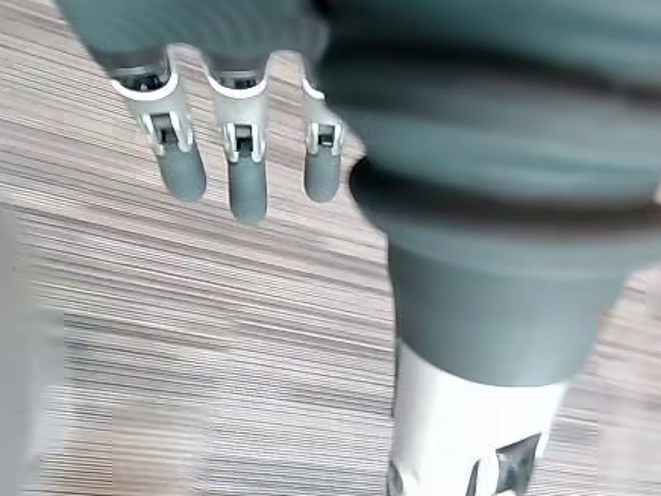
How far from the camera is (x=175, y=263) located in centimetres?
53.4

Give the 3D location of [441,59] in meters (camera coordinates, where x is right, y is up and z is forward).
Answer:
(0.017, 0.028, 0.073)

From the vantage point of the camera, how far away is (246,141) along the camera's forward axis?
19.1 centimetres

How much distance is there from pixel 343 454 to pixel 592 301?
0.549 meters

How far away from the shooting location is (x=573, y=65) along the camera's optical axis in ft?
0.255

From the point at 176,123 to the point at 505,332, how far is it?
120mm

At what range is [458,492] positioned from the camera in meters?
0.103

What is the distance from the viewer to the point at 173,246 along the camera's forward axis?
0.536 m

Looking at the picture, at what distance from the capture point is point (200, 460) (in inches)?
20.22

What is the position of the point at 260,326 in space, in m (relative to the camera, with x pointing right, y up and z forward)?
(-0.088, -0.098, 0.559)

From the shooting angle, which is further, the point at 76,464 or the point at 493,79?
the point at 76,464

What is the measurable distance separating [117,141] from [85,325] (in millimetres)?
210

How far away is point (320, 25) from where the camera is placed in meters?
0.077

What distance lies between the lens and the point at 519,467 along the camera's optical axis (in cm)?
10.1

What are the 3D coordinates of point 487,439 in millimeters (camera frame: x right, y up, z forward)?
(33, -40, 94)

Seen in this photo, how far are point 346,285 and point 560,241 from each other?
1.721ft

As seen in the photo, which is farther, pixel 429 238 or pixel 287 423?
pixel 287 423

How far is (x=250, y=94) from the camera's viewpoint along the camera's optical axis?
164mm

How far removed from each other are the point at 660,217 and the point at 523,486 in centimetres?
6.7

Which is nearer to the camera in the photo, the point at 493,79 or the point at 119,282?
the point at 493,79
